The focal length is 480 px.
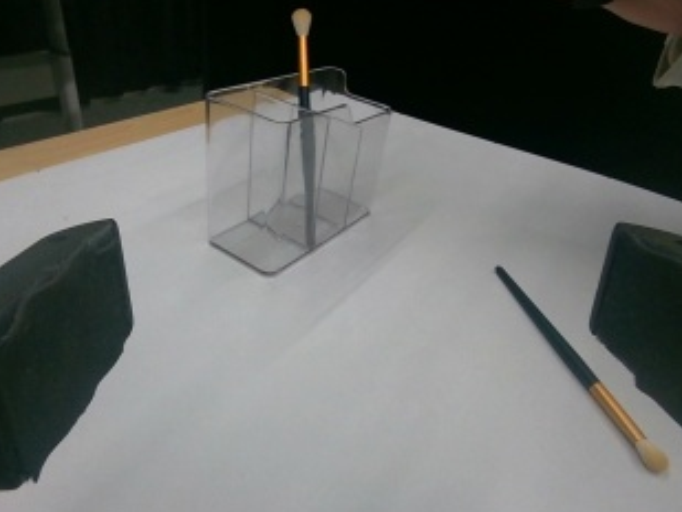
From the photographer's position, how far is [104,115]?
2230 millimetres

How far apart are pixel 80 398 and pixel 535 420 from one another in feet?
0.75

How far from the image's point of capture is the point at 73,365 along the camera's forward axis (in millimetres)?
67

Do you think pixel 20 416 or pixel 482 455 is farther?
pixel 482 455

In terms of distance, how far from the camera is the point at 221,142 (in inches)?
10.93

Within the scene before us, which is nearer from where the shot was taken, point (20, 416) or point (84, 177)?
point (20, 416)

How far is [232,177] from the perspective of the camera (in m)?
0.29

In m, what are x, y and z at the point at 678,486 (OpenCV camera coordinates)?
(0.154, 0.105, 0.221)

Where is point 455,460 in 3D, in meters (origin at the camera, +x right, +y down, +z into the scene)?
(0.052, 0.092, 0.216)

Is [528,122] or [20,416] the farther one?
[528,122]

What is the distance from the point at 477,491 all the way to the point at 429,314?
113 millimetres

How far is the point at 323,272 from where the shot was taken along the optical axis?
0.32 m

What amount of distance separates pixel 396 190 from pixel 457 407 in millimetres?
235

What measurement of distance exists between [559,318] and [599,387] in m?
0.06

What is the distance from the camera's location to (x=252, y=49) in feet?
4.49

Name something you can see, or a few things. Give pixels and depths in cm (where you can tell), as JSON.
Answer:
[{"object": "clear box", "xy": [296, 168]}, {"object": "loose brush", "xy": [577, 367], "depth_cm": 26.9}, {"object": "upright brush", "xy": [303, 126], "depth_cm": 26.3}]

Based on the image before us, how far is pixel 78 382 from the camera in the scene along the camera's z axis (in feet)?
0.22

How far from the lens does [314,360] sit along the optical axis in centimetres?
25.4
